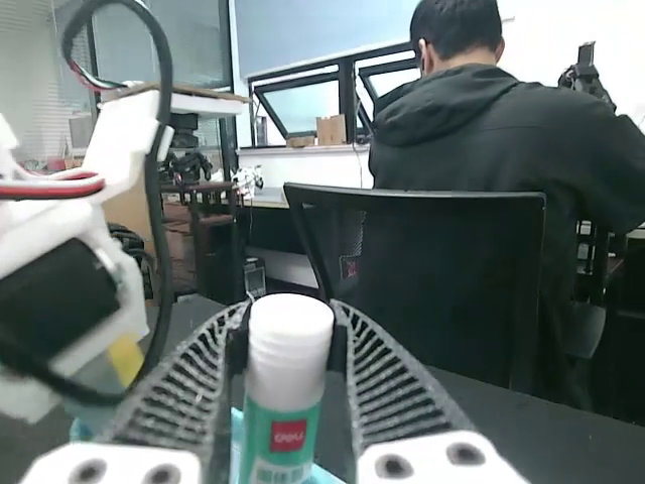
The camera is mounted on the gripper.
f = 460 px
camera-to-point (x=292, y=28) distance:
9.9 feet
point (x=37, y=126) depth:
9.7 feet
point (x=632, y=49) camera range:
6.3 feet
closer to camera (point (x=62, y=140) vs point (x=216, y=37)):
point (x=62, y=140)
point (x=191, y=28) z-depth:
11.3 feet
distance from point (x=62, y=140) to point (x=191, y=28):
4.1 feet
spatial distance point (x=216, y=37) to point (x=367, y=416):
12.7 feet
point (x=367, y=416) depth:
0.3 feet
